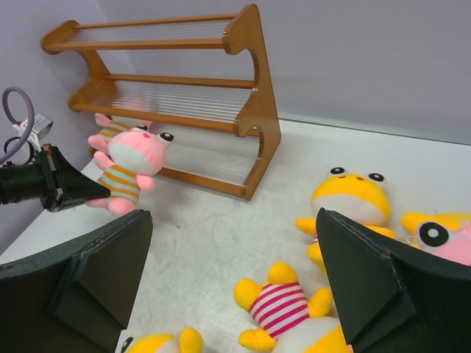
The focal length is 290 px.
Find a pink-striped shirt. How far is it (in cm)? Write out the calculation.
Position in the image: (278, 309)
Endpoints: (256, 321), (303, 291)
Span in the image = √((303 - 256)² + (321 - 291)²) = 56 px
Actual span ≈ 7.7 cm
Distance from the camera = focal length × actual span / span in the image = 290 × 7.7 / 56 = 39.9 cm
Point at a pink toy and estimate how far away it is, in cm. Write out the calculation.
Position in the image: (137, 151)
Endpoints: (110, 210), (140, 127)
Span in the image = √((140 - 110)² + (210 - 127)²) = 88 px
Actual span ≈ 16.9 cm
Distance from the camera = focal length × actual span / span in the image = 290 × 16.9 / 88 = 55.7 cm
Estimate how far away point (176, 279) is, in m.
0.520
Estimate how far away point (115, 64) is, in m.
0.811
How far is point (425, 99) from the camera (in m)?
0.549
